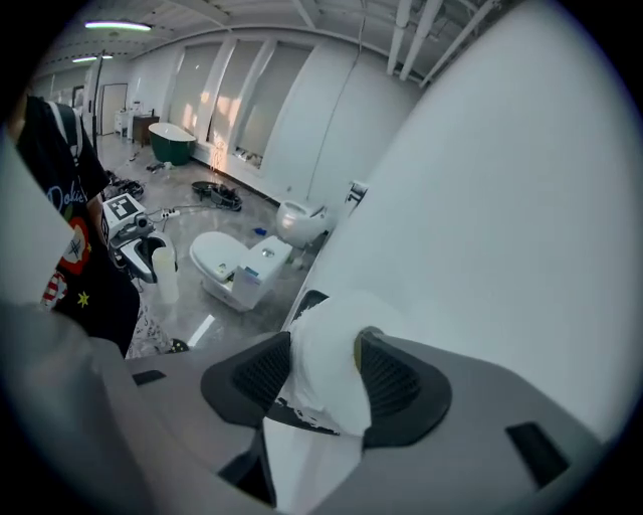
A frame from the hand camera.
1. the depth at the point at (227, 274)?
Somewhere near 825 mm.
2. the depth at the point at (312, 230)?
Somewhere near 1639 mm.
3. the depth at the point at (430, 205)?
Somewhere near 208 mm.
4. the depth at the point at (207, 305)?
Somewhere near 966 mm.
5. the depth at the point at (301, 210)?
Somewhere near 1602 mm.
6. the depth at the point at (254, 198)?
Somewhere near 2269 mm.
